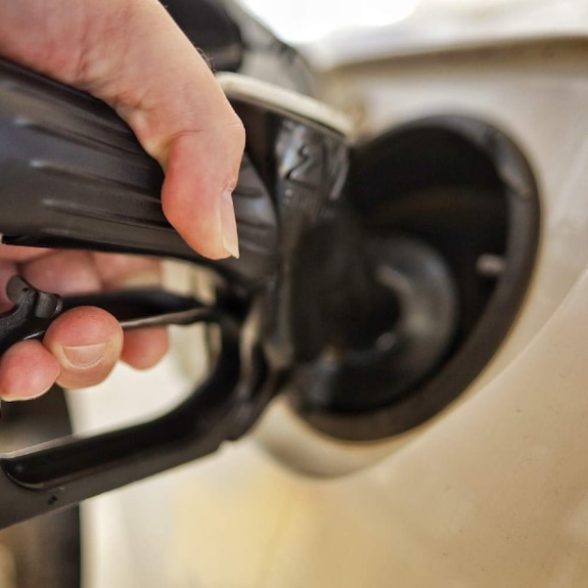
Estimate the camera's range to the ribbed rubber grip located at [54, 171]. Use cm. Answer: 25.5 cm
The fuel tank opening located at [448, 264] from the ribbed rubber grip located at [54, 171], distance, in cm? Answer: 22.7 cm
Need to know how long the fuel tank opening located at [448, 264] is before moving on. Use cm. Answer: 14.7 cm
